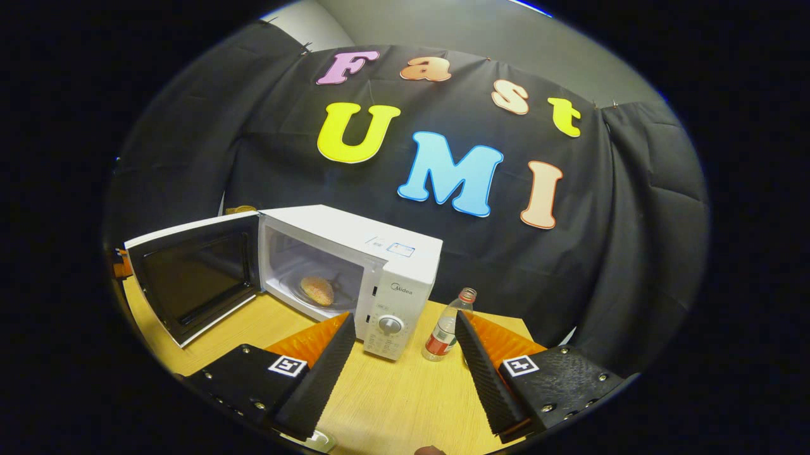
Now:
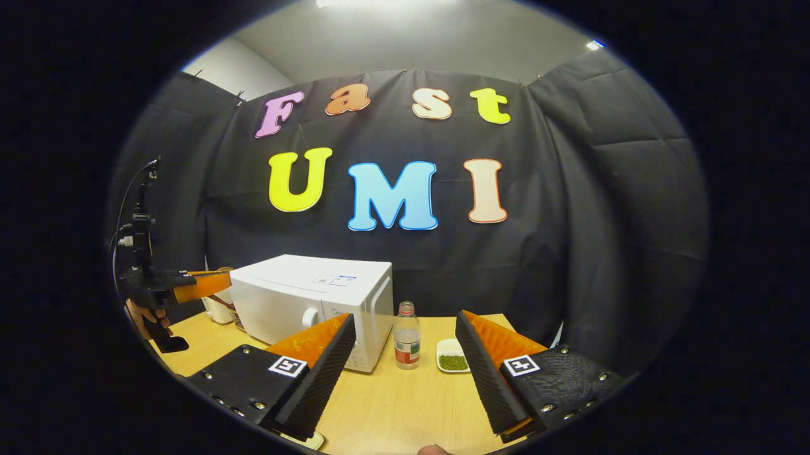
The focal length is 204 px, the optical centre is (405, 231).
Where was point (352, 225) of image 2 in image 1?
[402, 191]
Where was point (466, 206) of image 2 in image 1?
[520, 204]
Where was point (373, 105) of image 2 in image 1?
[452, 81]
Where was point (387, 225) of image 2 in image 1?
[439, 200]
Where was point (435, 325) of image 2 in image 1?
hidden
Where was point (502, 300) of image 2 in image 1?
[524, 305]
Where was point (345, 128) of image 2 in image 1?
[418, 95]
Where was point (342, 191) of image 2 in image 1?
[399, 154]
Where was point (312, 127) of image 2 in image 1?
[382, 86]
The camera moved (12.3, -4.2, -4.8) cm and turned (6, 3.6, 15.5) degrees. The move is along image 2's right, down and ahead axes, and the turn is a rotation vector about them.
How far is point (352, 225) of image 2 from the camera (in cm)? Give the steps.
Same point in image 1: (402, 191)
Lens distortion: small
With the camera's turn undone = (402, 191) rotated by (-6, -3.6, -15.5) degrees = (382, 216)
Shift in x = 382 − 352 = 30 px
Pixels from centre = 382 − 405 = -23 px
Depth = (focal length × move right − pixels from centre × move ahead) / shift = (204 × 12.3 − (-23) × (-4.8)) / 30 = (2509.2 − 110.4) / 30 = 2398.8 / 30 = 80.0 cm
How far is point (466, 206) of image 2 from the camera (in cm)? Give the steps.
Same point in image 1: (520, 204)
Lens distortion: too large to triangulate
Estimated depth ≈ 77.5 cm
